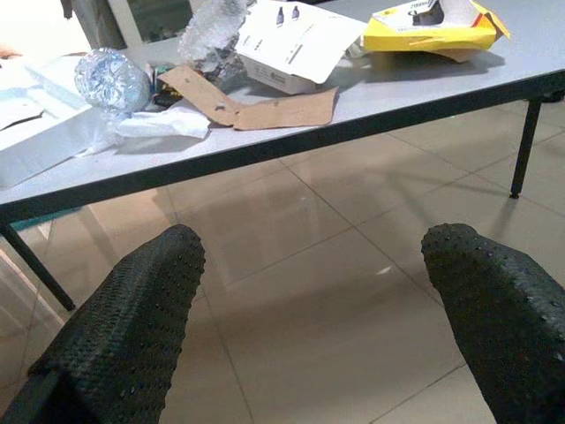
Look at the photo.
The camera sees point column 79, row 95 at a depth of 32.8 centimetres.
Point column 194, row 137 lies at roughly 31.1 centimetres from the camera.
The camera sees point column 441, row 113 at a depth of 29.9 centimetres.
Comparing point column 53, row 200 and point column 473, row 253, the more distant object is point column 53, row 200.
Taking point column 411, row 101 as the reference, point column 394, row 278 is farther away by 71.5 centimetres.
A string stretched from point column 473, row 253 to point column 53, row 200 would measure 30.0 centimetres.
